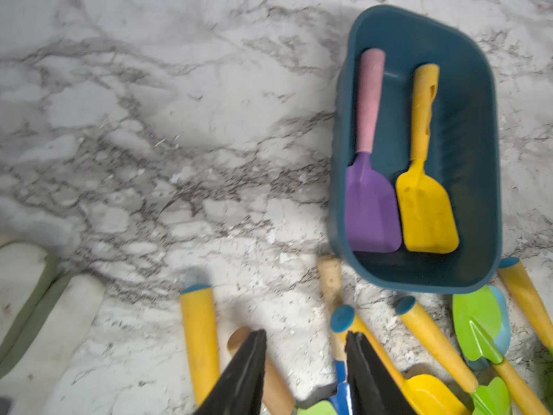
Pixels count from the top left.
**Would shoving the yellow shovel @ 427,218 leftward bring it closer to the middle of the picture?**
yes

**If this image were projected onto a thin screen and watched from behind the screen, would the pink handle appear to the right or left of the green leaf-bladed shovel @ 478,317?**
right

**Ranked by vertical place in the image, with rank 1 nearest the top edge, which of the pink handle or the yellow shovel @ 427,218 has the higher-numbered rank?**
the yellow shovel

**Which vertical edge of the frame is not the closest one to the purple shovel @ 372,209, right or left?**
left

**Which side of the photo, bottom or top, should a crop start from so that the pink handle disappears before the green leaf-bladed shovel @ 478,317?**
top

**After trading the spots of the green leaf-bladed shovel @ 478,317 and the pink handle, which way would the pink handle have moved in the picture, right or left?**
right

